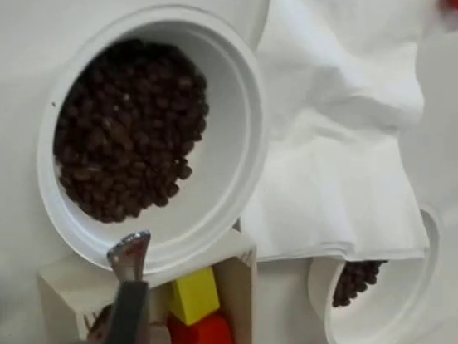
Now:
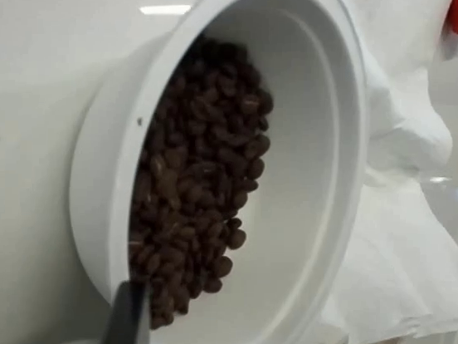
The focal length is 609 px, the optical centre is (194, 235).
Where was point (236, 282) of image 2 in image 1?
[178, 202]
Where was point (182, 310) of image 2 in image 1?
[134, 215]
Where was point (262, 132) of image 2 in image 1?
[202, 101]
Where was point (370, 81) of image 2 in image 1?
[313, 62]
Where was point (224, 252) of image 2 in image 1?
[174, 180]
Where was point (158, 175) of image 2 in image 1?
[108, 129]
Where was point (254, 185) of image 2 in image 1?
[199, 137]
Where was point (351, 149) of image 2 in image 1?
[257, 116]
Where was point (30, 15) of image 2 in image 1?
[24, 36]
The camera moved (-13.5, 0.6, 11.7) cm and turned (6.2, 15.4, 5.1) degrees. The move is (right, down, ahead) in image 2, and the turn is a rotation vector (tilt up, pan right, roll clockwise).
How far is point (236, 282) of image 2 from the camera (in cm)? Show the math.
Match in image 1: (178, 202)
Lens distortion: small
Corrected for the turn = (178, 202) rotated by (-6.2, -15.4, -5.1) degrees = (9, 277)
Disparity in x = 9 - 236 = -227 px
Pixels from centre = 9 - 194 = -185 px
Depth = (focal length · move right - pixels from centre · move ahead) / disparity = (609 · (-13.5) - (-185) · 11.7) / (-227) = (-8221.5 - (-2164.5)) / (-227) = -6057 / (-227) = 26.7 cm
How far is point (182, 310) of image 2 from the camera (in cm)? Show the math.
Match in image 1: (134, 215)
Lens distortion: small
Corrected for the turn = (134, 215) rotated by (-6.2, -15.4, -5.1) degrees = (-39, 296)
Disparity in x = -39 - 182 = -221 px
Pixels from centre = -39 - 194 = -233 px
Depth = (focal length · move right - pixels from centre · move ahead) / disparity = (609 · (-13.5) - (-233) · 11.7) / (-221) = (-8221.5 - (-2726.1)) / (-221) = -5495.4 / (-221) = 24.9 cm
